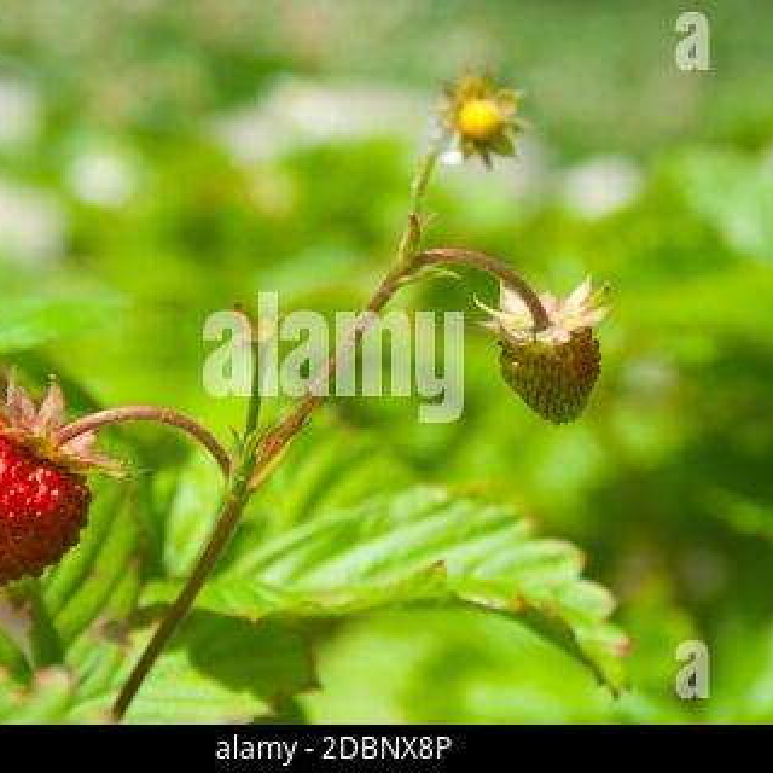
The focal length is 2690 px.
Work out how far the unripe green strawberry located at (551, 351) is from the camera's viewpoint.
A) 6 cm
B) 22 cm
C) 12 cm
D) 3 cm
Answer: B)
